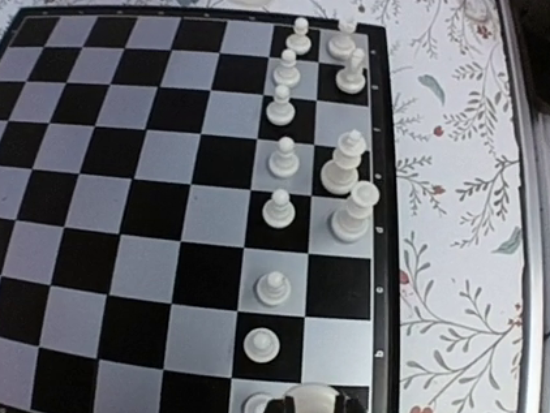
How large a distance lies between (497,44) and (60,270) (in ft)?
1.142

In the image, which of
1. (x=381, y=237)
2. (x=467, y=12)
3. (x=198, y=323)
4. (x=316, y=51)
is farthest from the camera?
(x=467, y=12)

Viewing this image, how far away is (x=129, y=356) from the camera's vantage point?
0.193 m

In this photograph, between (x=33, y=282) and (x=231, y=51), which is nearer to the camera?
(x=33, y=282)

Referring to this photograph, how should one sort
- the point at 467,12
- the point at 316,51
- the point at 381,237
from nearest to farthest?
1. the point at 381,237
2. the point at 316,51
3. the point at 467,12

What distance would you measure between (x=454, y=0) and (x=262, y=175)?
0.812 ft

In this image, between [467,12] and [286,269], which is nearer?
[286,269]

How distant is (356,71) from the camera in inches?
9.86

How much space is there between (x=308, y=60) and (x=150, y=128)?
0.107 meters

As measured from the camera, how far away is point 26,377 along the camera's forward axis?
0.605ft

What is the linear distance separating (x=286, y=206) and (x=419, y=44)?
0.602 feet

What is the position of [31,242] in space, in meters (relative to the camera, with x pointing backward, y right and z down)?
(-0.212, -0.129, 0.020)

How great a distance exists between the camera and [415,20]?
1.042ft

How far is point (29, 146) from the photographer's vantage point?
236 millimetres

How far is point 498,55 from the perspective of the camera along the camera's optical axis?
12.14 inches

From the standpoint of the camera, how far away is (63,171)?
23.0cm

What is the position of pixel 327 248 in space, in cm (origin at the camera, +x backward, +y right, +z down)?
(-21.8, 2.6, 2.1)

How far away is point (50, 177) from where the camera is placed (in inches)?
8.98

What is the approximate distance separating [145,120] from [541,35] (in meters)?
0.314

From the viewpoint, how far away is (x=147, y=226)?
219mm

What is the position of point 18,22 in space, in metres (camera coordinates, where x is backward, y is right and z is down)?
(-0.280, -0.197, -0.136)

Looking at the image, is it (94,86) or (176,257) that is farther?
(94,86)

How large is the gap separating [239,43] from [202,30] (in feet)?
0.092
